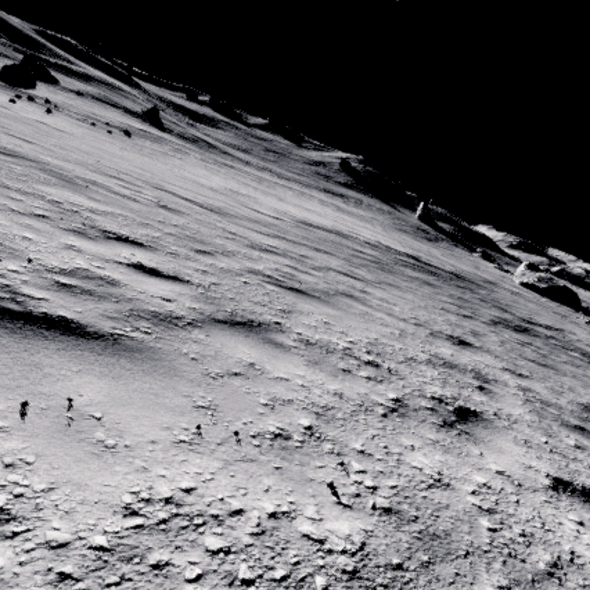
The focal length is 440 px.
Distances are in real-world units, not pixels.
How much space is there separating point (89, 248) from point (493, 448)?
159 inches

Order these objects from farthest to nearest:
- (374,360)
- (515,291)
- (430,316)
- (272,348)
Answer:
(515,291), (430,316), (374,360), (272,348)

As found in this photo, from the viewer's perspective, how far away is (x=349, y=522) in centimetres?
183

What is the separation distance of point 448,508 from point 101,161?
12394 mm

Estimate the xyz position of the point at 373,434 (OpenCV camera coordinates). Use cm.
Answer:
(51, 92, 282)

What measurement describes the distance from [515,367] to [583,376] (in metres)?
3.69

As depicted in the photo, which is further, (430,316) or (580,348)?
(580,348)

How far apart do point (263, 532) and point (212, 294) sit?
10.3ft

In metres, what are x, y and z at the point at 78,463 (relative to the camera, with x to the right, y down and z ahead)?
(-0.80, 0.62, 1.59)

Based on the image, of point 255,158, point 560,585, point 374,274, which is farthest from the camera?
point 255,158

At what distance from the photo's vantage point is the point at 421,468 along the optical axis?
8.50ft

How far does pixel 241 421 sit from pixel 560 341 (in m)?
16.0

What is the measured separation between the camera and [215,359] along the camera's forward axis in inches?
118

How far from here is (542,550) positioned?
219 centimetres

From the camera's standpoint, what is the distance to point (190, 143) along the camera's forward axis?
1747 inches

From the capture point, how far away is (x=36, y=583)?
3.62ft

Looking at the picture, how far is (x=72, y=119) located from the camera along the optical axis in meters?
21.4

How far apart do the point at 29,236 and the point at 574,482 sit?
198 inches

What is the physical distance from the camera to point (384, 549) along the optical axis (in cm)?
174

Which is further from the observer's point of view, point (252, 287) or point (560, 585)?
point (252, 287)

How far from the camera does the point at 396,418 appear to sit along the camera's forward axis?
3228 mm

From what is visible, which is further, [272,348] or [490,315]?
[490,315]

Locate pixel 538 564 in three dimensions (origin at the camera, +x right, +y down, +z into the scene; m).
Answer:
(1.20, 1.33, 2.05)
